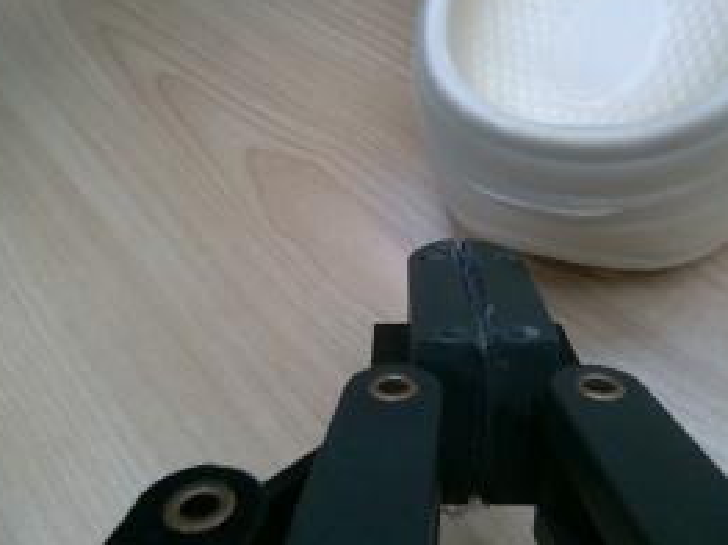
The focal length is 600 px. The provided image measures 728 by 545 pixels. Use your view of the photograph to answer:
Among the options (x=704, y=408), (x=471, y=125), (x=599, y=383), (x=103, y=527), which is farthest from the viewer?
(x=103, y=527)

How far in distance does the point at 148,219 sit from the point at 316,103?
6.4 cm

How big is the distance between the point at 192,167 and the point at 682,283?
0.15 metres

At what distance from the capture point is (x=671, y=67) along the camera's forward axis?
91mm

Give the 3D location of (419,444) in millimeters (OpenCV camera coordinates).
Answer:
(6, 18, 62)

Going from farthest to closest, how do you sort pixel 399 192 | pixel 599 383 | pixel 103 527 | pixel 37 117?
pixel 37 117 > pixel 399 192 > pixel 103 527 > pixel 599 383

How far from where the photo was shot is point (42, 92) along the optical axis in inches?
9.31

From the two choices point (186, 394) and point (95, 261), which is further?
point (95, 261)

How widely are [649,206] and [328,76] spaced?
12.5 cm

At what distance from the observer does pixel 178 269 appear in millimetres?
176

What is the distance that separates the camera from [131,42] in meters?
0.24

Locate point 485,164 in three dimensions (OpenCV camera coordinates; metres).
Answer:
(0.022, -0.019, 0.104)

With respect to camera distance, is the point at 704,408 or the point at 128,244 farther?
the point at 128,244

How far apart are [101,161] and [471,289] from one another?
16.2 centimetres

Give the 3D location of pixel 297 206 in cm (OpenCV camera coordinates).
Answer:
(-1.9, -1.9, 17.6)

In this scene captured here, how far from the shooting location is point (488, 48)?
0.11 meters

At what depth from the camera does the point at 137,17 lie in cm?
24.5

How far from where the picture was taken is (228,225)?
179 mm

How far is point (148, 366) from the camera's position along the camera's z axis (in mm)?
163

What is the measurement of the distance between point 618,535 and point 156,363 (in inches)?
5.30

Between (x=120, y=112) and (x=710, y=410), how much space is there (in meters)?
0.20

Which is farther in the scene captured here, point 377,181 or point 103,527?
point 377,181

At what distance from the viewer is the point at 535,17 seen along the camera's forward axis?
0.11 meters
